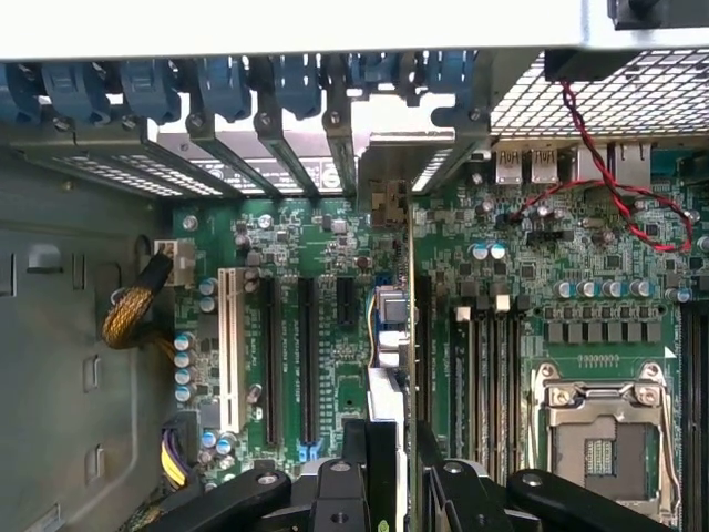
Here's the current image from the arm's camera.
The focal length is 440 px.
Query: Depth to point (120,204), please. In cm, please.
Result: 20.3 centimetres or so.
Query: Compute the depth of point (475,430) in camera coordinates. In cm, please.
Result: Looks like 23.5 centimetres.
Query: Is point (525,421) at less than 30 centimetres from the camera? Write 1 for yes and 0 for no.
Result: 1
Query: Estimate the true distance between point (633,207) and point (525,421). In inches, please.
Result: Estimated: 5.0 inches.
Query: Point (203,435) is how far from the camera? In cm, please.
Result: About 23.4 centimetres from the camera.
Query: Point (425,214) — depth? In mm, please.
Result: Roughly 237 millimetres.
